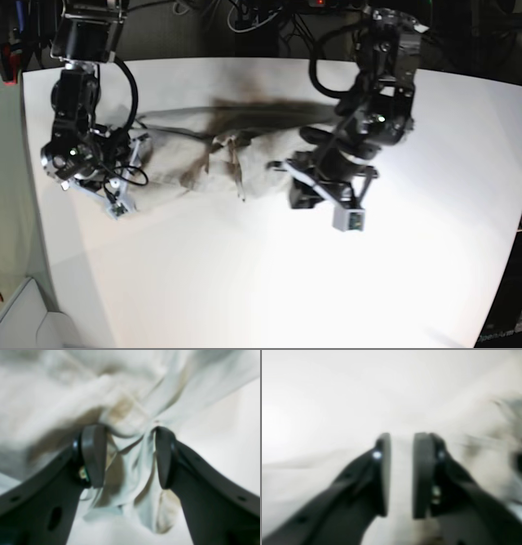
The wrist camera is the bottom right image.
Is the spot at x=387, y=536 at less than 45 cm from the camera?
yep
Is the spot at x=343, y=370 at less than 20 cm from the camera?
nope
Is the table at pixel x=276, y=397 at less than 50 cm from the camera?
yep
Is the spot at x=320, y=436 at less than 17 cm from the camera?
nope
